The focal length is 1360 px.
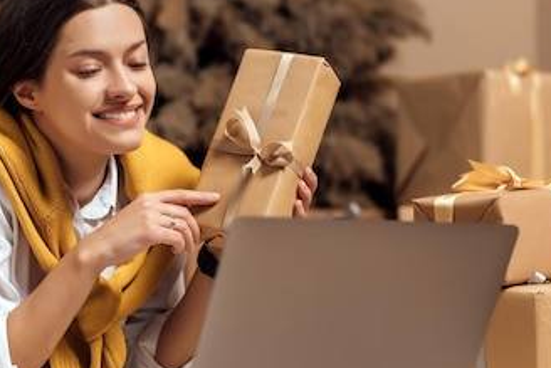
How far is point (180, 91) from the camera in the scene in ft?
9.46

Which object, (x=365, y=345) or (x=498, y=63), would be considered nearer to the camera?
(x=365, y=345)

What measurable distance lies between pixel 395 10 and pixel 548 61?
0.68 m

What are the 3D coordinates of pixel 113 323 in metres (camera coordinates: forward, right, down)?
(1.50, -0.18, 0.16)

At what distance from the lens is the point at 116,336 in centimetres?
154

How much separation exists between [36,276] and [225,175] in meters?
0.27

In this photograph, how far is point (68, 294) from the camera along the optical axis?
1.37 meters

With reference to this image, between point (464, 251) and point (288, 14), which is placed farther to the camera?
point (288, 14)

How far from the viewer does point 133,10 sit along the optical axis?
153cm

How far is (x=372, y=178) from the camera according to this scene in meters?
3.03

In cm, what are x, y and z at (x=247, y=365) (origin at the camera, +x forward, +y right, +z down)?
(106, -2, 14)

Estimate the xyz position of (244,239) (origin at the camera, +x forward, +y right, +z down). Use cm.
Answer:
(101, -2, 4)

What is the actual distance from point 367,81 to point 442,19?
447mm

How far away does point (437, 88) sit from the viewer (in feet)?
9.36

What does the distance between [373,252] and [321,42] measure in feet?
6.29

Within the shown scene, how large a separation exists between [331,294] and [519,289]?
0.45 m

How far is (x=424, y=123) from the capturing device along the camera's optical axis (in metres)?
2.92

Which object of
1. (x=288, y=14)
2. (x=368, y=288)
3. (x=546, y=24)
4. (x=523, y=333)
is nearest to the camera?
(x=368, y=288)

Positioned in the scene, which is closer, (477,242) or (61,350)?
(477,242)

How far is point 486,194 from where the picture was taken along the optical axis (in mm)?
1535

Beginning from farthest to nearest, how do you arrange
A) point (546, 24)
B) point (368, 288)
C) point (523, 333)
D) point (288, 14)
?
point (546, 24) → point (288, 14) → point (523, 333) → point (368, 288)

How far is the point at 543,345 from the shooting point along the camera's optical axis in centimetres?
146

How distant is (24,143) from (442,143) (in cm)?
148
